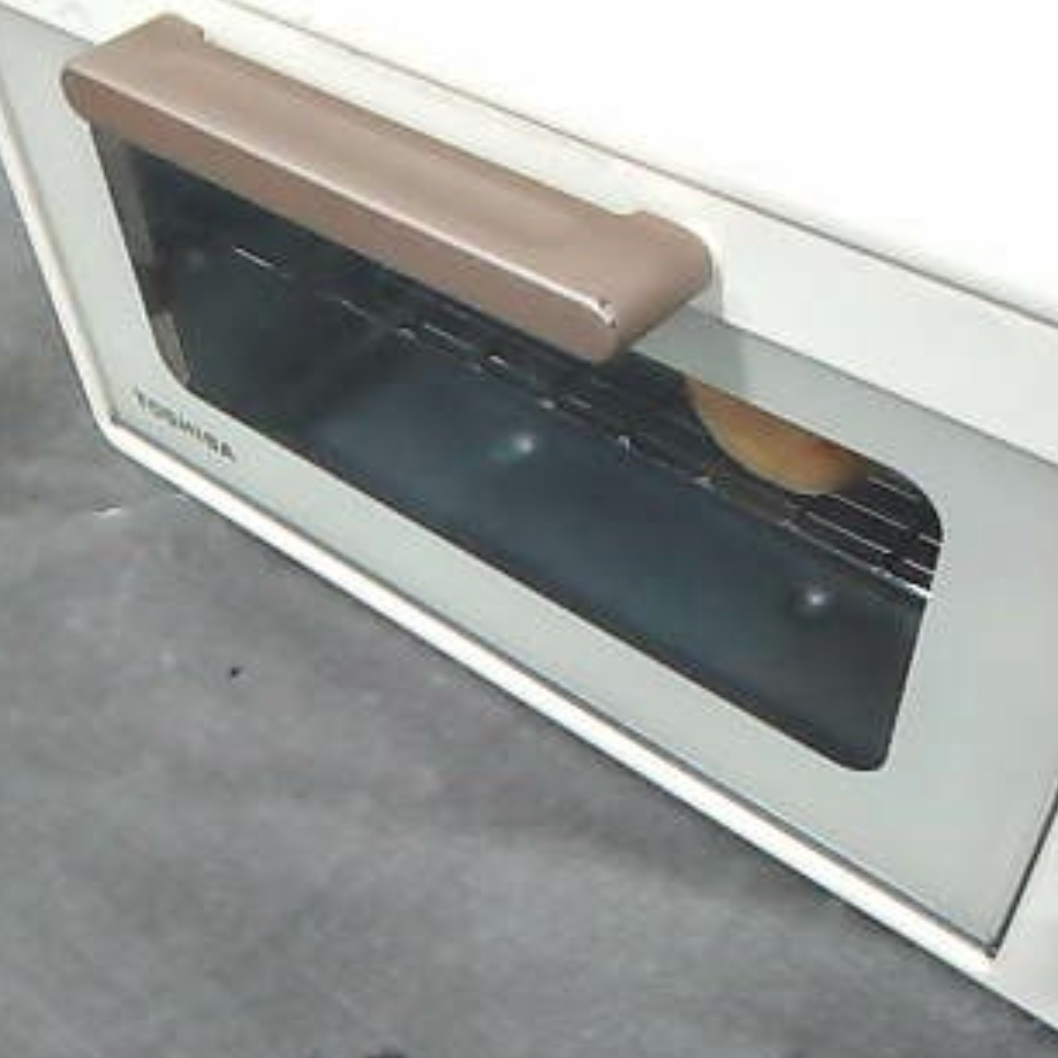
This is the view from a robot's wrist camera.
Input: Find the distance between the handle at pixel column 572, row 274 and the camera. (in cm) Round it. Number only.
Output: 25
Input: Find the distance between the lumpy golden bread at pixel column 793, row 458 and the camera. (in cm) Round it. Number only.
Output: 30
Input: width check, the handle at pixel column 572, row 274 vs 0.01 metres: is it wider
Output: Yes
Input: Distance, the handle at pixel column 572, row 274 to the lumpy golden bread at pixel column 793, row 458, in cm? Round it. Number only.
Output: 7
